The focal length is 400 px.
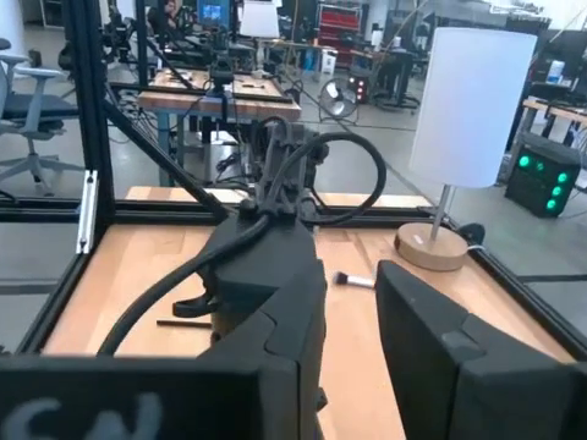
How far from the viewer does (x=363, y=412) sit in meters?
0.439

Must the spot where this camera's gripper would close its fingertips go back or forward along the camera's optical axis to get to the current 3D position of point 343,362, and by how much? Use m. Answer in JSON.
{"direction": "forward", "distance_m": 0.396}

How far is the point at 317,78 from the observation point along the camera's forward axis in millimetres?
4918

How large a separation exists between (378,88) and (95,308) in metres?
5.534

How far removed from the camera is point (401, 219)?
2.916 feet

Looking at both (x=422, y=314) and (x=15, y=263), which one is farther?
(x=15, y=263)

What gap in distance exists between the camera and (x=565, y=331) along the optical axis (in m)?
0.577

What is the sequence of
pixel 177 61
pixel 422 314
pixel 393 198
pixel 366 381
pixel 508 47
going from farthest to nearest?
pixel 177 61 > pixel 393 198 > pixel 508 47 > pixel 366 381 > pixel 422 314

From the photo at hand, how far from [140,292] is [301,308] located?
579mm

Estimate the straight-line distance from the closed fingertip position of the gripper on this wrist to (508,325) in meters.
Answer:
0.598

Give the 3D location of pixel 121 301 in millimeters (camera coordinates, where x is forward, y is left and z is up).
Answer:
(582, 246, -117)

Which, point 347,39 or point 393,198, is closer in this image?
point 393,198

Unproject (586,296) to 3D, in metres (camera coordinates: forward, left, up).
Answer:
(2.414, -1.856, -0.484)

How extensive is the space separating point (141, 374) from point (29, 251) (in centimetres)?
275.4

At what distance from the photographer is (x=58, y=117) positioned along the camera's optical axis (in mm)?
2800

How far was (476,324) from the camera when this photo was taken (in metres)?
0.070

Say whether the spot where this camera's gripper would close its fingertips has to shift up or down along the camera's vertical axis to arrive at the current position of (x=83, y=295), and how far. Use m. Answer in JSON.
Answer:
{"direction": "down", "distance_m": 0.091}

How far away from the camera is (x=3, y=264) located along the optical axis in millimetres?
2212

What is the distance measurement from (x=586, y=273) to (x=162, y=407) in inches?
132.20

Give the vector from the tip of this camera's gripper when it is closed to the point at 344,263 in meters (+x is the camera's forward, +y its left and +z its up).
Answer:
(0.612, -0.078, -0.060)

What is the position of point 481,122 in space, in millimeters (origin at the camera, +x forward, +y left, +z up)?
(623, -302, 156)

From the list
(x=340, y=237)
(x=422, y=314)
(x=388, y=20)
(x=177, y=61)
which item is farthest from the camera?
(x=388, y=20)

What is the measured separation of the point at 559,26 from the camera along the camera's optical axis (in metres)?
3.676

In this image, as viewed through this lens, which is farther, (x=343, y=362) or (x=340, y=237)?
(x=340, y=237)

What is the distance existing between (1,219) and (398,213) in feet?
2.618

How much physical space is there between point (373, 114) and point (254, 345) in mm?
5832

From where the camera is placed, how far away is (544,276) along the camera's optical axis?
259.1 cm
